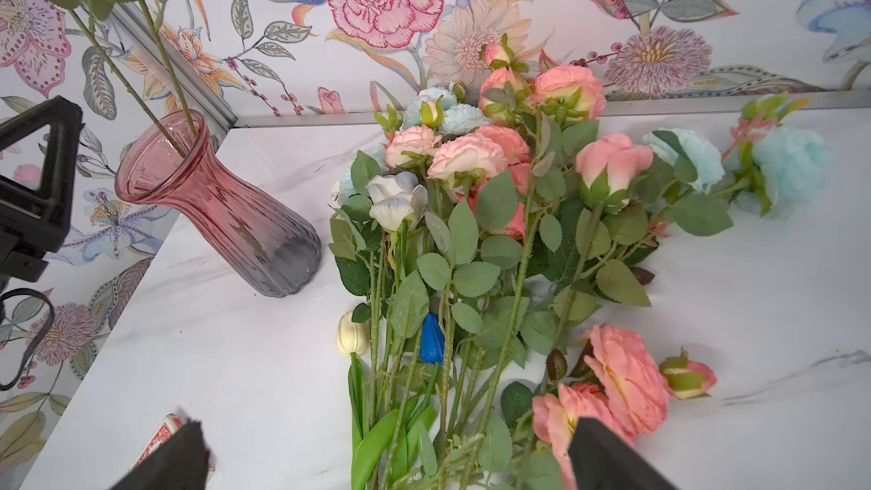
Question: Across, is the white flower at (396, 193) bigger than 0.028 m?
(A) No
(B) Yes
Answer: B

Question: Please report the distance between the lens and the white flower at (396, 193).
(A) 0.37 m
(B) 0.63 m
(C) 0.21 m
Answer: A

